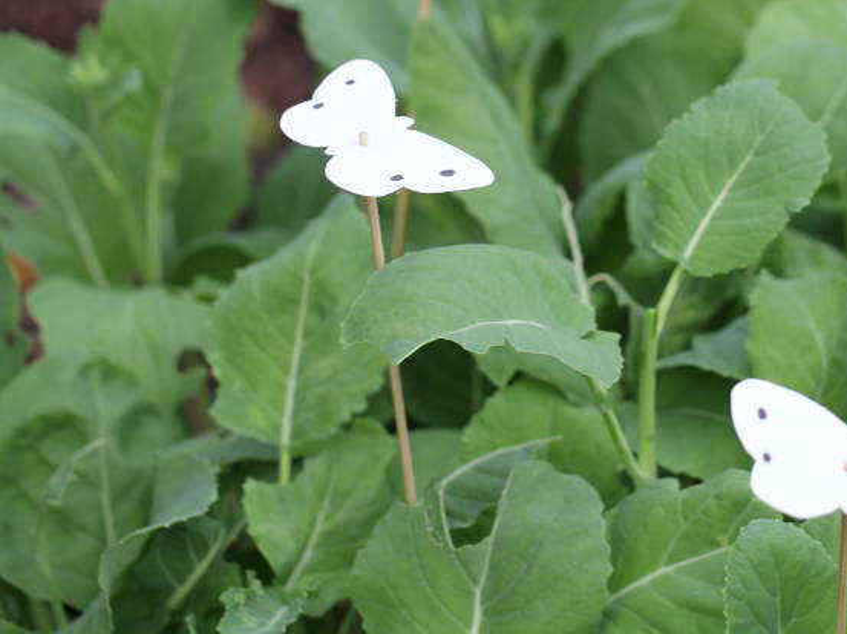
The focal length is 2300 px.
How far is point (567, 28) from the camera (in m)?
0.766
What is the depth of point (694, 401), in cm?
63.3
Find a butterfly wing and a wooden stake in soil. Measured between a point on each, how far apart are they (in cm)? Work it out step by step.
Butterfly wing: pixel (405, 166), depth: about 51.4 cm
Wooden stake in soil: pixel (394, 369), depth: about 55.3 cm
Gap across the image: about 4.9 cm
Depth gap = 55.3 - 51.4 = 3.9 cm
Straight-line distance = sqrt(gap across the image^2 + depth gap^2) = sqrt(4.9^2 + 3.9^2) = 6.3 cm
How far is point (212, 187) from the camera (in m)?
0.777
